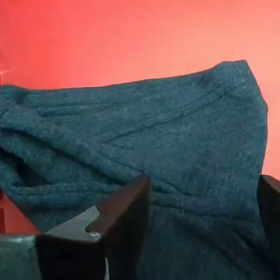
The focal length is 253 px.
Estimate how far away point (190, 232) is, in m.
0.139
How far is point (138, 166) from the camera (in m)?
0.145
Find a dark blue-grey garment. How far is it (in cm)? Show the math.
Position in the image: (156, 148)
Edge pixels: (2, 190), (261, 169)
Size in pixels = sqrt((261 - 2)^2 + (190 - 169)^2) = 260 px
Actual size: about 14.6 cm
Distance from the camera = focal length * actual size / size in pixels = 253 * 14.6 / 260 = 14.2 cm
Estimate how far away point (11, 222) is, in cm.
15.0
